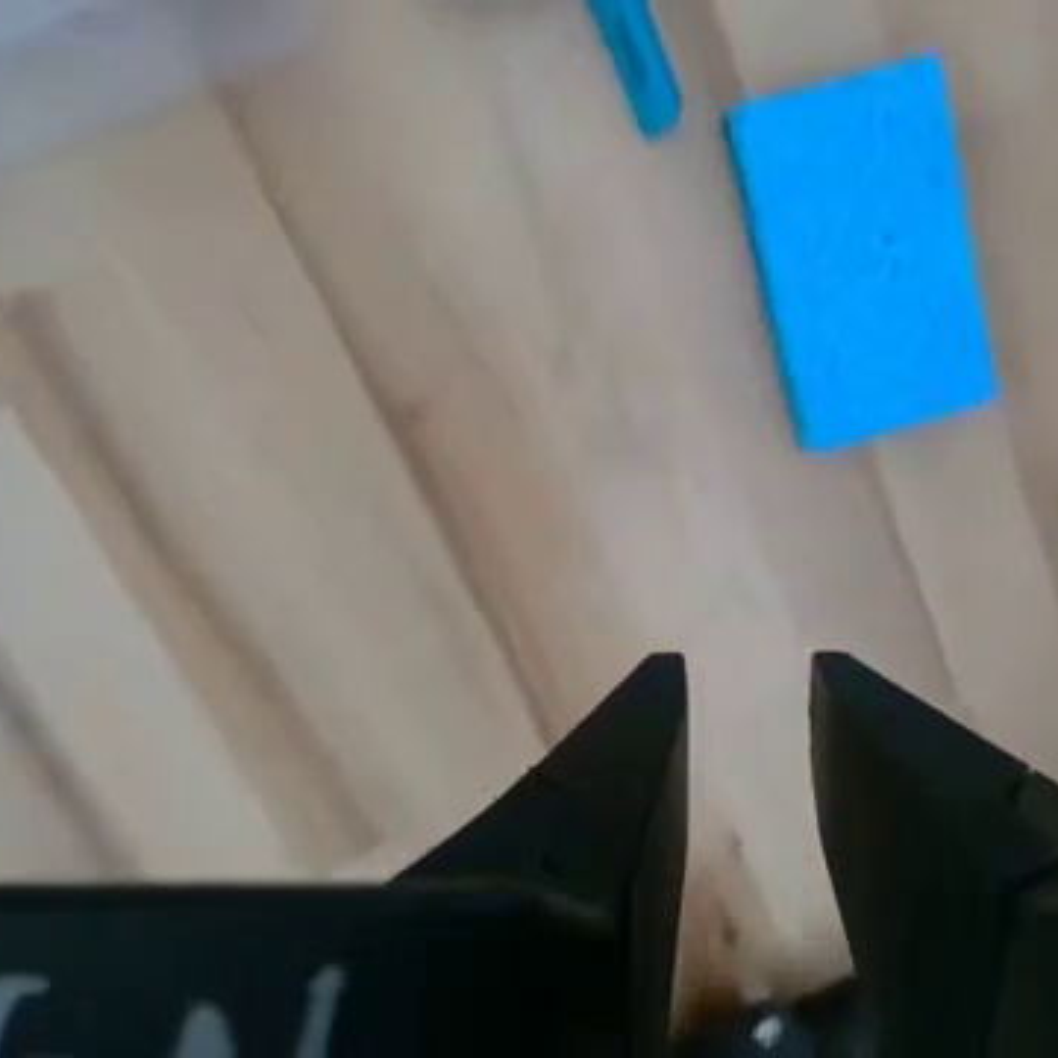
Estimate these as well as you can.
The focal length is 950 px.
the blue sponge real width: 64 mm.
